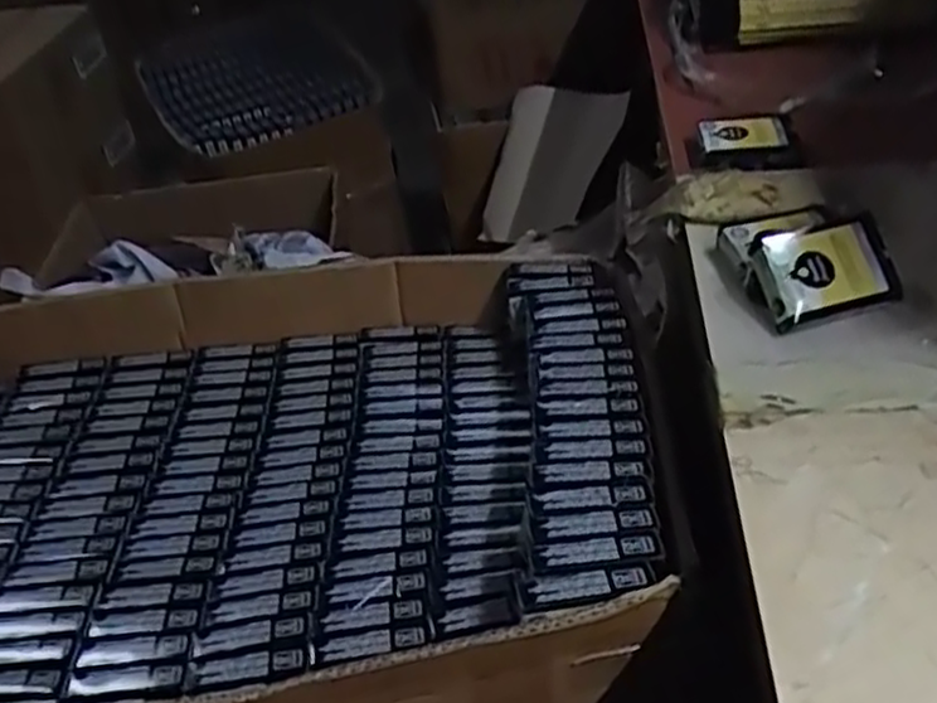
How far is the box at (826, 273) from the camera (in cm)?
50.5
